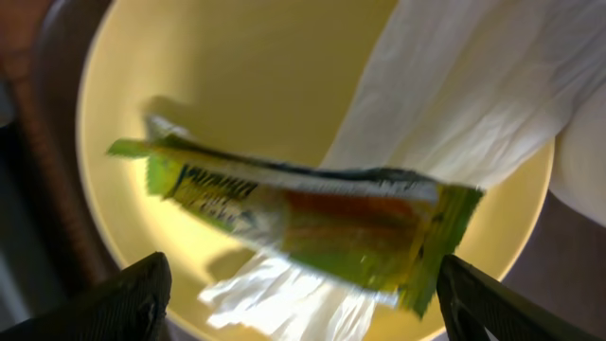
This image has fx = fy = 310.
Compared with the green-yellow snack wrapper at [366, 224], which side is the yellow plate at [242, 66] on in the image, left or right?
left
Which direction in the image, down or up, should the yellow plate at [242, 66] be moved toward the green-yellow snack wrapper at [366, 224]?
down
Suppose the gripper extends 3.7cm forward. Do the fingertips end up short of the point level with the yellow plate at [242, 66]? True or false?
true
